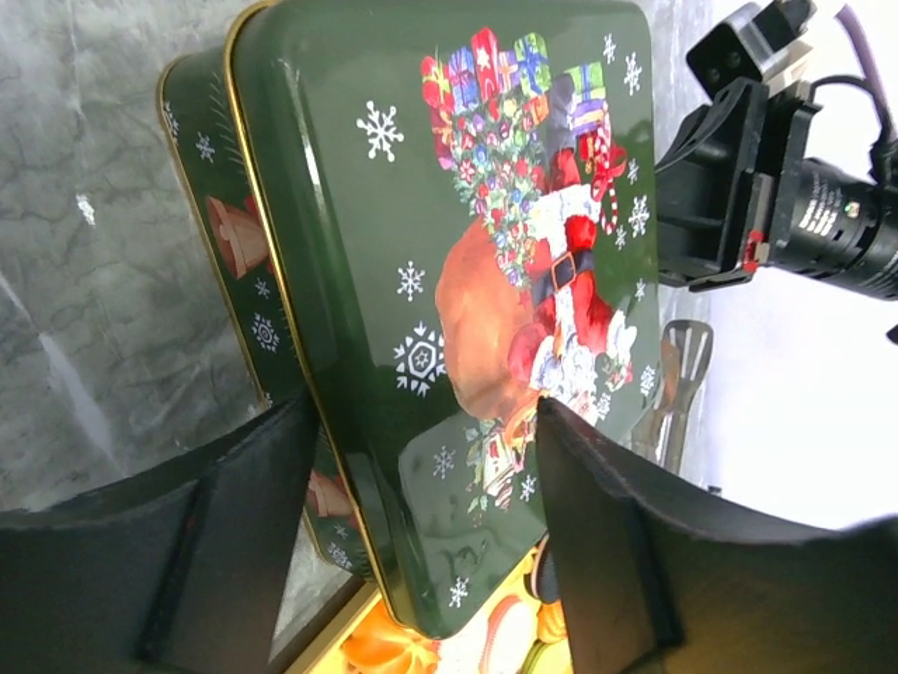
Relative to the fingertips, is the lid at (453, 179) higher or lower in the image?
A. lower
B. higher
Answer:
B. higher
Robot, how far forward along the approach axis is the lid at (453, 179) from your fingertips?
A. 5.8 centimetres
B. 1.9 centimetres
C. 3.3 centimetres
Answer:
C. 3.3 centimetres
